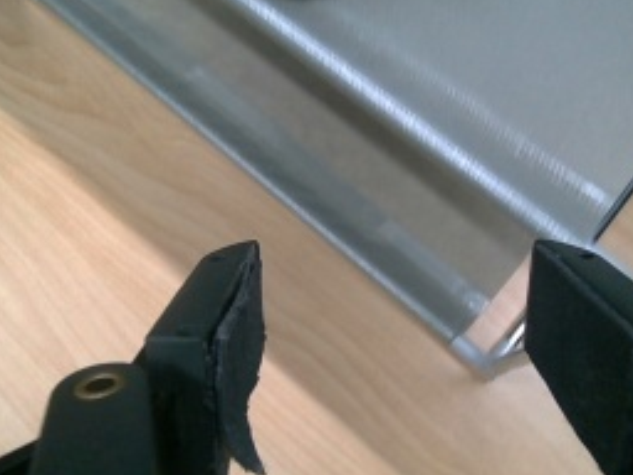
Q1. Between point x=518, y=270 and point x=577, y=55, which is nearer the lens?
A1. point x=577, y=55

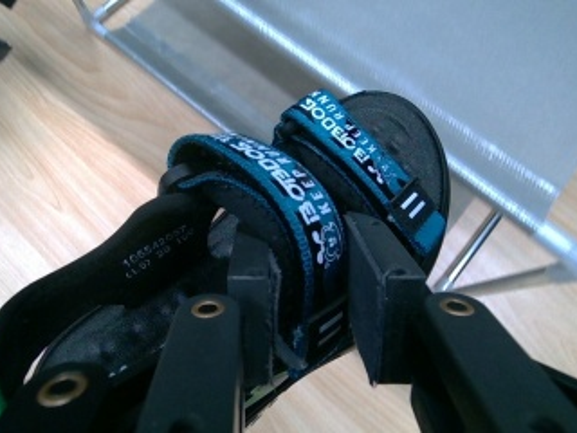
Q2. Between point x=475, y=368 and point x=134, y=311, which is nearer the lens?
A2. point x=475, y=368

